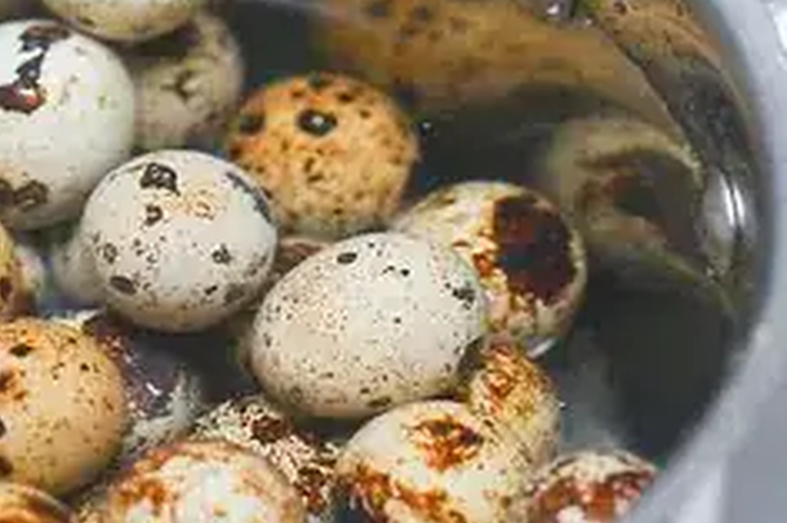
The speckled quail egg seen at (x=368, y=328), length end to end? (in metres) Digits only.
0.032
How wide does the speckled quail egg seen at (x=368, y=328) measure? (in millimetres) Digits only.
22
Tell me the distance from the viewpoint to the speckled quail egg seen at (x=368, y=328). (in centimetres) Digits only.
51.8
